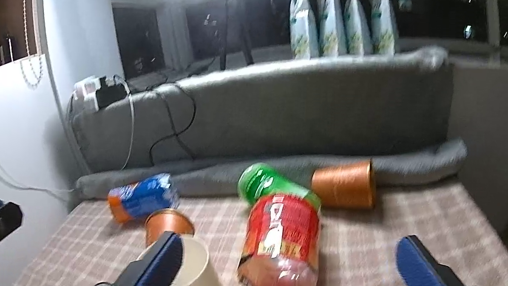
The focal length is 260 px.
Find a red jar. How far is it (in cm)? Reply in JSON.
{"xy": [282, 246], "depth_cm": 22.9}
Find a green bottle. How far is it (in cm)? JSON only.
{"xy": [273, 184], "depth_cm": 36.0}
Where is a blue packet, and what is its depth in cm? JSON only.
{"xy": [144, 197], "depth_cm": 39.3}
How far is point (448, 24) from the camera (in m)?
0.970
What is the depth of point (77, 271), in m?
0.297
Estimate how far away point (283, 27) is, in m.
1.091
